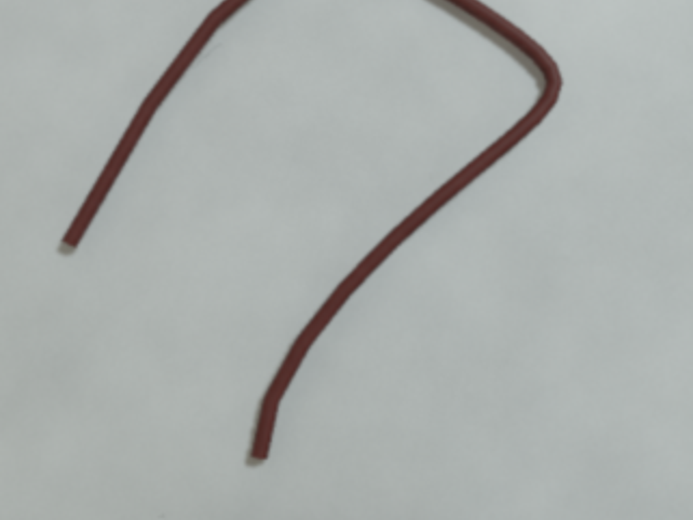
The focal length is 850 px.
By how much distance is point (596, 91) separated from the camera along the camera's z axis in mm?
208

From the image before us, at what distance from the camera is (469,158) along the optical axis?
0.210 meters

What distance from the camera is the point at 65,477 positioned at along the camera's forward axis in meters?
0.213

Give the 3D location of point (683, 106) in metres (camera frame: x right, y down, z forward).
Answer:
(0.083, -0.038, 0.206)

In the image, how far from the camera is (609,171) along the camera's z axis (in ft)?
0.679

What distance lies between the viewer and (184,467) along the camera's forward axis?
0.692 ft

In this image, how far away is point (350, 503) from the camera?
0.207m

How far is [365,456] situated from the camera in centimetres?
20.8

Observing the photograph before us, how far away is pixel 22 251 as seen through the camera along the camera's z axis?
0.218m

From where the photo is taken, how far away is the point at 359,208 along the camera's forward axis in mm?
211
